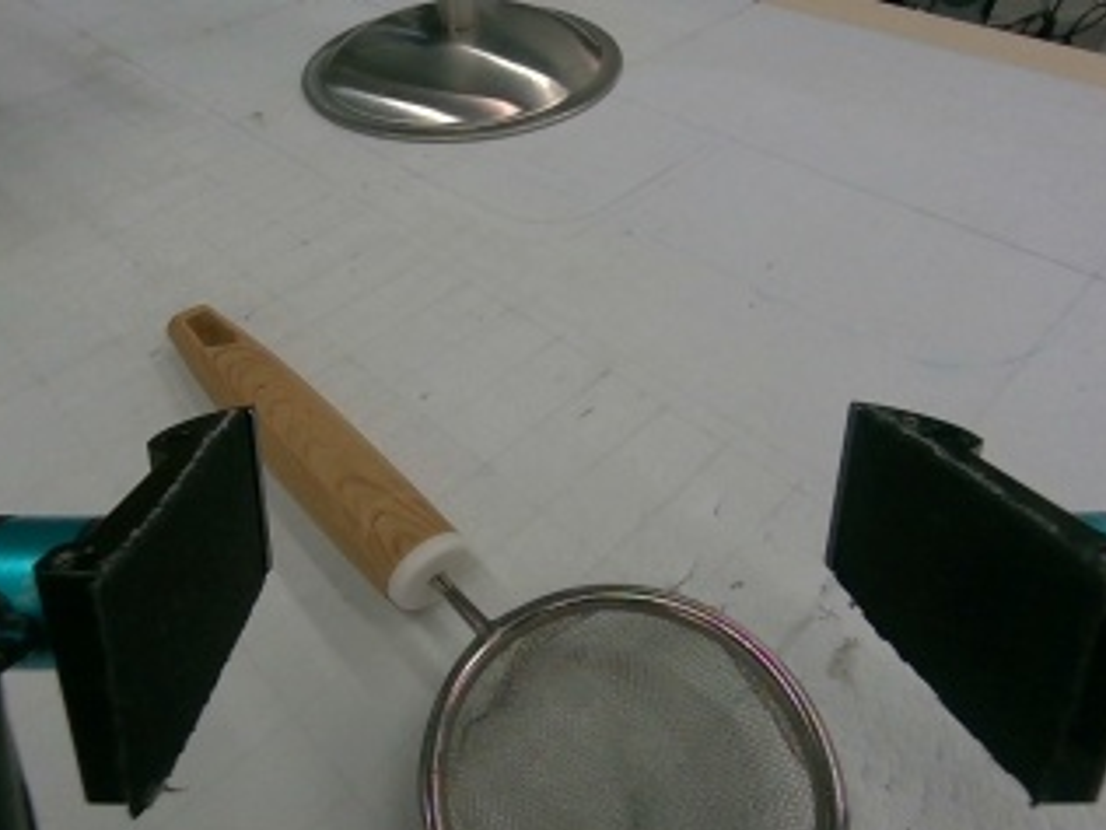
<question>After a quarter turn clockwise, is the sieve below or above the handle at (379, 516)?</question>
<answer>Below.</answer>
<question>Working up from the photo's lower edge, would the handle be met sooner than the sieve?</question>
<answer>No.</answer>
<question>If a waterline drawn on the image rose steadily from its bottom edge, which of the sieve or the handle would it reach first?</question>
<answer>The sieve.</answer>
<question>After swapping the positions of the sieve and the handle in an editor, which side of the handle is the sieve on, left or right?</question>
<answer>Left.</answer>
